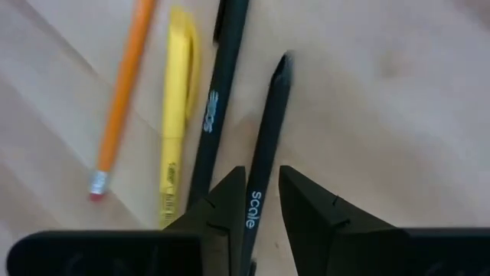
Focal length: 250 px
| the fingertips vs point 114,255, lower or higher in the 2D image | higher |
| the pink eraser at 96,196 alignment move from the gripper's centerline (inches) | 3.7 to the left; 1.0 down |
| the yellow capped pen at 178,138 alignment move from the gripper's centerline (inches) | 1.7 to the left; 0.5 up |
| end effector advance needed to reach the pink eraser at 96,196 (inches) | 0.9 |
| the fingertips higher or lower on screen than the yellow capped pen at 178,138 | lower |
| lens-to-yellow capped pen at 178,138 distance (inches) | 4.7 |
